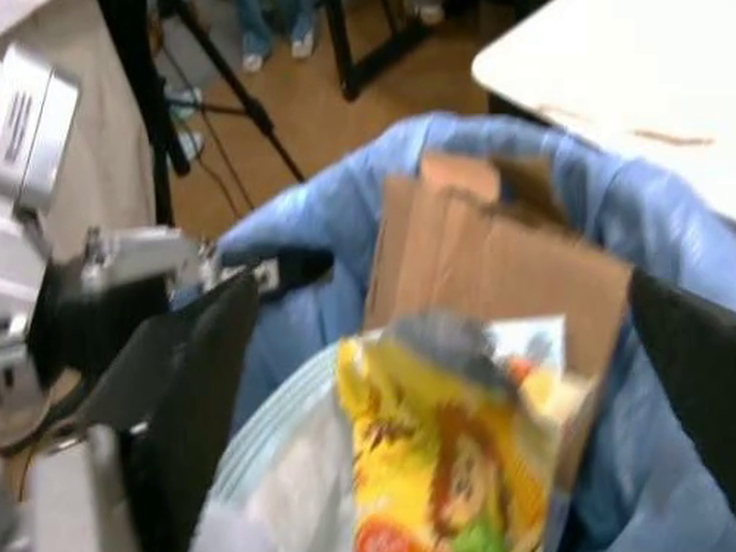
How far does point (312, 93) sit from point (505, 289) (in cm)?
198.3

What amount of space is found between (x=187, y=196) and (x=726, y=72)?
1.727 meters

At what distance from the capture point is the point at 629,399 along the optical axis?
0.183 m

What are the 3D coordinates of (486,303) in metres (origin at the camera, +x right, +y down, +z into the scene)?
(0.051, 0.009, 0.202)

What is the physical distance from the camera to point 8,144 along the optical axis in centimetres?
19.5

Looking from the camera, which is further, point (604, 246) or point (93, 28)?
point (93, 28)

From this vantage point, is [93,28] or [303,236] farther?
[93,28]

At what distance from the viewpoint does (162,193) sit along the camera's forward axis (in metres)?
0.845

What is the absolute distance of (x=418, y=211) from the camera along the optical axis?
22.0cm

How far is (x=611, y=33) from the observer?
0.418 metres

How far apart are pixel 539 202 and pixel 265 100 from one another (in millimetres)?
2044

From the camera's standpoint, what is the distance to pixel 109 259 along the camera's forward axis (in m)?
0.198

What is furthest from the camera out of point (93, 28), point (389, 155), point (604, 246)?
point (93, 28)

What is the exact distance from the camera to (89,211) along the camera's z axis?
77.4 cm

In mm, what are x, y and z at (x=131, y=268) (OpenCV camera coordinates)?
(-97, -2, 201)

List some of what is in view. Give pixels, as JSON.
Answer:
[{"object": "yellow wrapper", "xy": [436, 485]}]

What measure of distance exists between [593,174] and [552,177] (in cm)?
1.8

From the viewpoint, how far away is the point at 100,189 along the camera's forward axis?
0.770m
